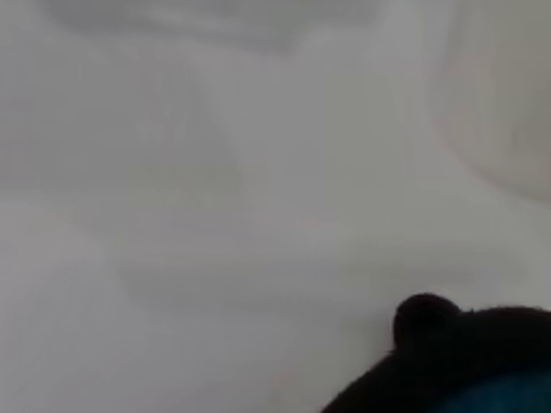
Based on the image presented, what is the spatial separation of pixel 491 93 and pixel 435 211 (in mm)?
26

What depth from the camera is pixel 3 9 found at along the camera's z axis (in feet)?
0.912

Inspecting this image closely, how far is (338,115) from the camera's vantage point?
0.927 ft

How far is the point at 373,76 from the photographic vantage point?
29.4 centimetres

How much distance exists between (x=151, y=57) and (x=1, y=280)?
7.1 cm

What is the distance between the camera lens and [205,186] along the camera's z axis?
259 millimetres

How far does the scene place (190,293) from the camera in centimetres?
24.1

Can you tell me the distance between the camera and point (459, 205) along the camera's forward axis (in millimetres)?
274

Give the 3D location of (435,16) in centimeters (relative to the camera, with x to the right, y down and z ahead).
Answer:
(3.8, -4.5, 31.3)

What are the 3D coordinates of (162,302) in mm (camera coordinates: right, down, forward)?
(-21, 18, 238)

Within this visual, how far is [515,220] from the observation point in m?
0.275

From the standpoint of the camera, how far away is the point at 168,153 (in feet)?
0.862

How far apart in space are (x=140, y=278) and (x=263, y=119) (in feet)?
0.175

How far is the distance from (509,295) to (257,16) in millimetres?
86

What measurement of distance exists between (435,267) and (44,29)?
0.097 m

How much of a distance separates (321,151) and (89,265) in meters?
0.060

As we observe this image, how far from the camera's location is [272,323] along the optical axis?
0.241m

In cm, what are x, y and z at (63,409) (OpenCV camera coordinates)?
(-3.6, 3.4, 21.8)
